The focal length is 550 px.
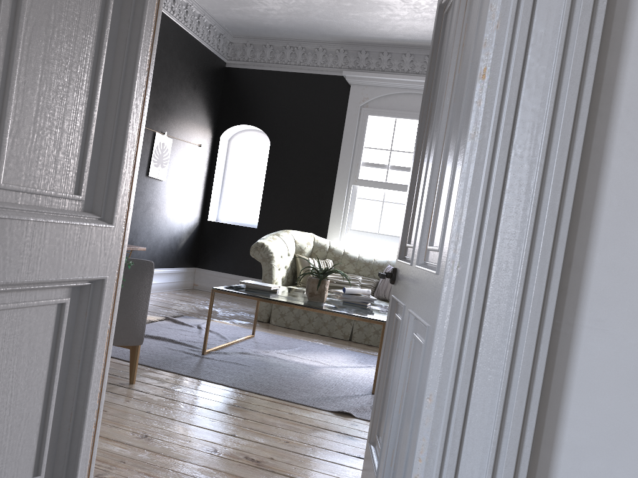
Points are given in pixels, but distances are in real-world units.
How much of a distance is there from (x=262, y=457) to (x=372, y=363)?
102 inches

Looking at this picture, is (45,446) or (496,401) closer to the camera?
(496,401)

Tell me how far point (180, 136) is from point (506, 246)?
727 cm

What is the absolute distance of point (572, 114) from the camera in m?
0.78

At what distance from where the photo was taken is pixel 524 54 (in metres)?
0.83

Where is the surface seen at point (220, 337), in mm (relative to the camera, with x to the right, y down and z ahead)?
(-942, 836, 5302)

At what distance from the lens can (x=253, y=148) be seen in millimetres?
8738

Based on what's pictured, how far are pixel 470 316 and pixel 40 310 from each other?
4.06ft

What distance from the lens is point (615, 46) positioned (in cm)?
81

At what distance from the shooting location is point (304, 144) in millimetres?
8155

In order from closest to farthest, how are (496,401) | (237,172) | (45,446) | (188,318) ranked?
(496,401) < (45,446) < (188,318) < (237,172)

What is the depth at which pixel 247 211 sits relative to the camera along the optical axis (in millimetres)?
8742

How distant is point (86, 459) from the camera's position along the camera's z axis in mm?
1792

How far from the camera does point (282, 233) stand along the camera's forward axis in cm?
706

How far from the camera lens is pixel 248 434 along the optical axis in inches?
118

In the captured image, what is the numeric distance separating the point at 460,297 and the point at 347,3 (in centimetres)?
648

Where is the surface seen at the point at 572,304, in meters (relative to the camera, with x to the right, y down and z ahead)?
(0.38, 0.08, 0.82)

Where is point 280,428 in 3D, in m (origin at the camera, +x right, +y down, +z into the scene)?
(-0.22, 1.02, 3.15)

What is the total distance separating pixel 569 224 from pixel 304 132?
757 cm

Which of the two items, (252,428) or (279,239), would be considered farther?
(279,239)

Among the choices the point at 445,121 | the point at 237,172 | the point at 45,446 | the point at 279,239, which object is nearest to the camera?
the point at 45,446

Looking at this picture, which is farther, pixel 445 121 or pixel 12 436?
pixel 445 121

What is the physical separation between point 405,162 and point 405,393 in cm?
605
